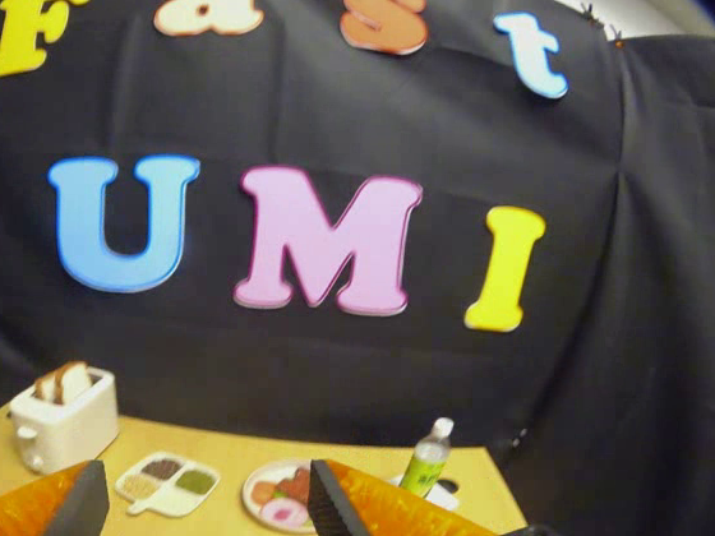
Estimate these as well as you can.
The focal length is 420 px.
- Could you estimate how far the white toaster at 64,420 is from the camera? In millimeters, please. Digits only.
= 519
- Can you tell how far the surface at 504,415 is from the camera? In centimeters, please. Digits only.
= 98.0
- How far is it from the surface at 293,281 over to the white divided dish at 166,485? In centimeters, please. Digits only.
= 51.3
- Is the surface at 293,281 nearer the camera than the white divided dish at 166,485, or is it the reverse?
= white divided dish at 166,485
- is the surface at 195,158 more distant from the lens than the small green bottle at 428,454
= Yes.
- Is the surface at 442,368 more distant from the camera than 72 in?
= No.
